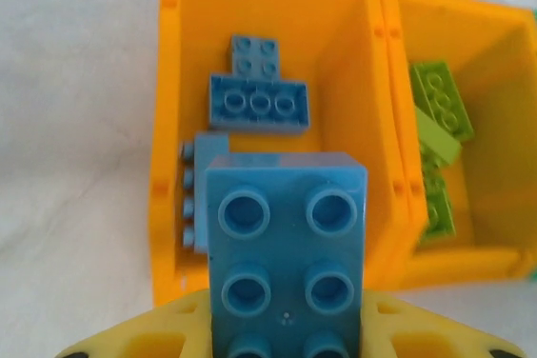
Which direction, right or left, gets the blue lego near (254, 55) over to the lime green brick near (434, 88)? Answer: right
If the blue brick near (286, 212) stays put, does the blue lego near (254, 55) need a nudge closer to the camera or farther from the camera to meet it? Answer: closer
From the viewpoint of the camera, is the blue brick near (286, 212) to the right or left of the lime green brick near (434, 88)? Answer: left
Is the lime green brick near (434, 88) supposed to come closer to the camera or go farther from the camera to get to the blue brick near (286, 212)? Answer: closer
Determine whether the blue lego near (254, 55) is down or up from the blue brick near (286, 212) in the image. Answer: up
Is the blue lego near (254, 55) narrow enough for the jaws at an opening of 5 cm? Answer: yes
